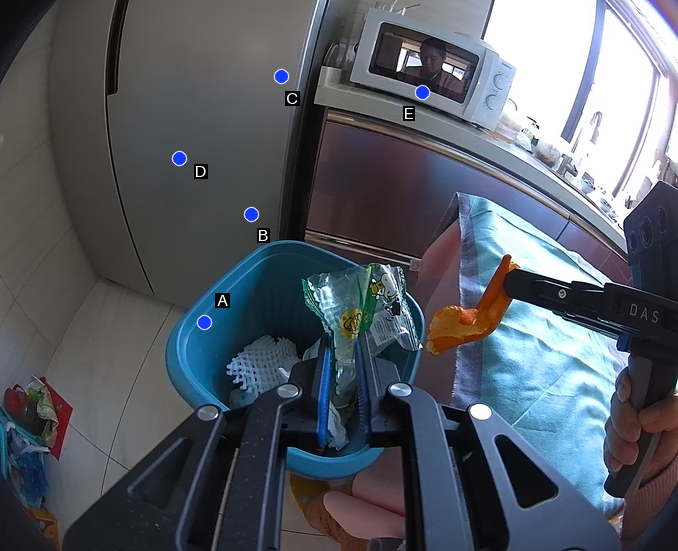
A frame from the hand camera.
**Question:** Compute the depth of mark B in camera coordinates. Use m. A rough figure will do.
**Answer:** 0.56

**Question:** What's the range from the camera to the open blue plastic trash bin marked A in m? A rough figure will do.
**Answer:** 0.21

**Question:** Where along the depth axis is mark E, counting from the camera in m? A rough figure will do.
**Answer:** 0.56

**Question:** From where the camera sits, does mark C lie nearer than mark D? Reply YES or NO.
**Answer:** YES

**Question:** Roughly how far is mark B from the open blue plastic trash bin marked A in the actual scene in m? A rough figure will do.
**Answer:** 0.40

